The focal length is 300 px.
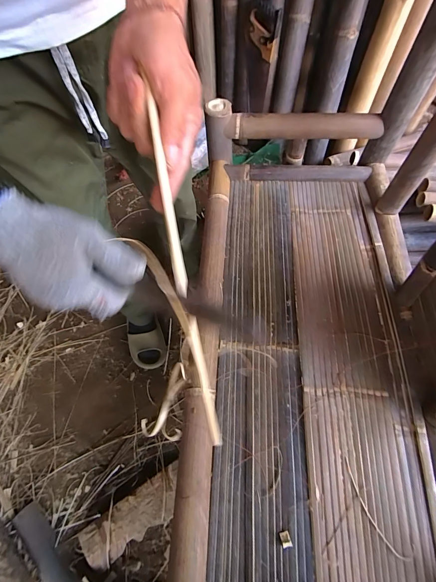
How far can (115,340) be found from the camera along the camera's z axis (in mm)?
980

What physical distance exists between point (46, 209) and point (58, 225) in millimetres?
19

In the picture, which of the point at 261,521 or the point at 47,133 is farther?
the point at 261,521

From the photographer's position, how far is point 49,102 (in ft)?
1.351

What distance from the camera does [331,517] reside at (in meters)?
0.506

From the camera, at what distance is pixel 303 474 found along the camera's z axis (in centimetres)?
53.4

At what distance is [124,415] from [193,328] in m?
0.728

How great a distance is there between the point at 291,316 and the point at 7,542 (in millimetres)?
875

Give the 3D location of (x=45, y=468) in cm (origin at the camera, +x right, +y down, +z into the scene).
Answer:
(-47.7, 49.1, 81.8)

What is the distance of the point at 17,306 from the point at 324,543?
1.089 m

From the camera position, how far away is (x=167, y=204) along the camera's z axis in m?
0.258

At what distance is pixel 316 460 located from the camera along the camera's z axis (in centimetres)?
54.0

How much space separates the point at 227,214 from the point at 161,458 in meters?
0.701

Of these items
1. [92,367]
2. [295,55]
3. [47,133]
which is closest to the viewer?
[47,133]

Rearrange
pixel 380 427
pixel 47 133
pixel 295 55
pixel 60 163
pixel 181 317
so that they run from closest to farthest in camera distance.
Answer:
pixel 181 317 < pixel 47 133 < pixel 60 163 < pixel 380 427 < pixel 295 55

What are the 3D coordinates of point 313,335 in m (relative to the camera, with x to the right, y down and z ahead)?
(0.204, 0.096, 0.636)

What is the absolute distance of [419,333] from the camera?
23.80 inches

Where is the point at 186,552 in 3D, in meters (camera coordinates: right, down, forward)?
(-0.051, 0.429, 0.486)

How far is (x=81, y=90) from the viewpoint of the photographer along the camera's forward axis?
40.2 centimetres

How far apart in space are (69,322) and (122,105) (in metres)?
0.906

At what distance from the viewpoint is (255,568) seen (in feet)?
1.597

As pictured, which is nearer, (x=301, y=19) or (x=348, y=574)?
(x=348, y=574)

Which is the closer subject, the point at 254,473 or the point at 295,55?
the point at 254,473
